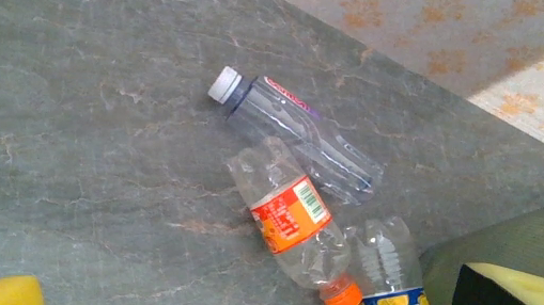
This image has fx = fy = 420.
Question: To drag the white cap @ column 224, row 85 across to the orange cap @ column 341, row 297, does it go up or down in the image?
Answer: down

Question: To close up the space between the gripper and the orange cap @ column 341, row 297, which way should the gripper move sideways?
Answer: right

Question: Picture the gripper moving 10 centimeters forward the way it points: would its fingertips end up short of the white cap @ column 224, row 85? Answer yes or no.
Answer: yes

